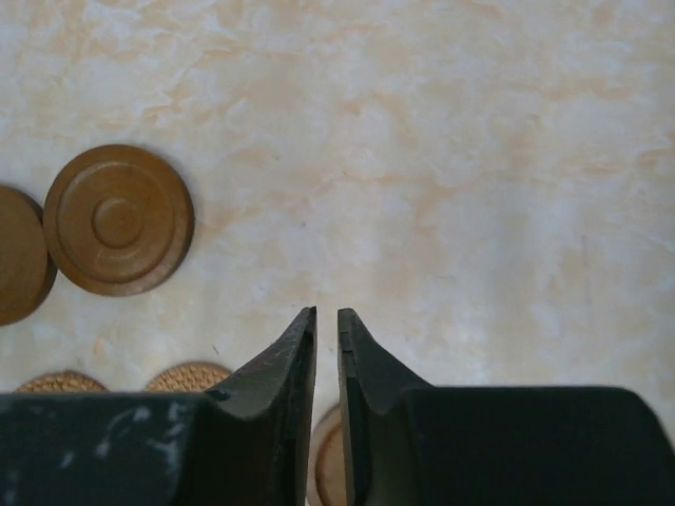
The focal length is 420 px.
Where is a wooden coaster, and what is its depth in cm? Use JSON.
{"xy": [118, 206], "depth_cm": 29.6}
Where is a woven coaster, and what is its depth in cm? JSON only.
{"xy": [193, 376], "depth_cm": 29.3}
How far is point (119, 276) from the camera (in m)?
0.293
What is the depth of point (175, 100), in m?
0.301
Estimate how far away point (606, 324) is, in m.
0.274
